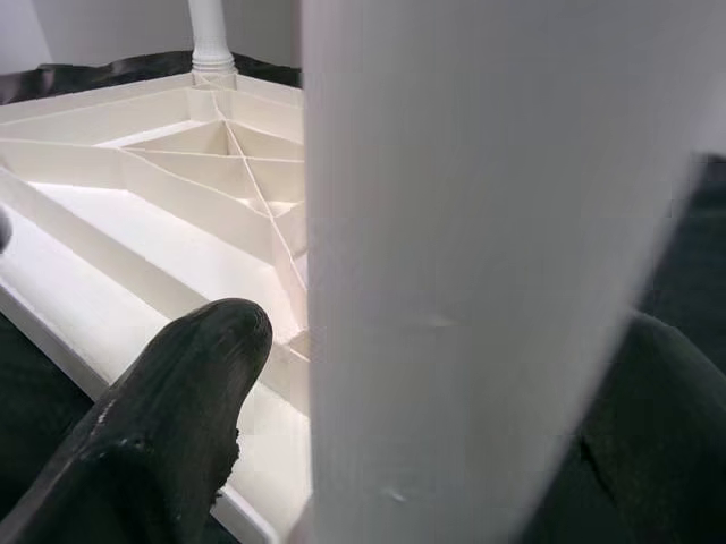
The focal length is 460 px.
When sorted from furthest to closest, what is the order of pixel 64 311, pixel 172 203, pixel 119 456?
pixel 172 203
pixel 64 311
pixel 119 456

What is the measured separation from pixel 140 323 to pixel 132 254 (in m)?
0.031

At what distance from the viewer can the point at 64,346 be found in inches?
6.67

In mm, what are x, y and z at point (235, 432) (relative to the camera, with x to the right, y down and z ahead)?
(-22, 30, 82)

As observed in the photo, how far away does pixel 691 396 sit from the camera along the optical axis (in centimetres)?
6.3

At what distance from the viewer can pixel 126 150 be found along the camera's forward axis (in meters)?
0.268

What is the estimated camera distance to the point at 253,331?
0.087 m

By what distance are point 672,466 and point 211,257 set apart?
0.664 ft

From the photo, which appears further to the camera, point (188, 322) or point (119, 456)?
point (188, 322)

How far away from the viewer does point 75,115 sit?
31.6 cm

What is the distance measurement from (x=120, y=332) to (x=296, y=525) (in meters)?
0.110

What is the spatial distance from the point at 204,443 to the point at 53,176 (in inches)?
10.75

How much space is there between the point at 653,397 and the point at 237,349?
0.066 metres

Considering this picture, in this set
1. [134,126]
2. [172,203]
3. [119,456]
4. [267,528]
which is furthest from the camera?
[134,126]

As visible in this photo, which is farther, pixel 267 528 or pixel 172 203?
pixel 172 203

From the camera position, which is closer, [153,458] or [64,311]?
[153,458]

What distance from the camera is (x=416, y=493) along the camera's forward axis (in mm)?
68

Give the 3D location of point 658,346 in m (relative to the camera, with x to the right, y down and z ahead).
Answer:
(0.045, 0.012, 0.069)

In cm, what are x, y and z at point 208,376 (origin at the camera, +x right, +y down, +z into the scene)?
(-2.3, 1.7, 7.0)

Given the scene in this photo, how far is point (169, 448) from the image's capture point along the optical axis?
0.199 ft

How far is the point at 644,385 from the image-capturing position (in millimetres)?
68

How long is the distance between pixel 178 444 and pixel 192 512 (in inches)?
0.50

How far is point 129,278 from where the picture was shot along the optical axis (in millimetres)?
198
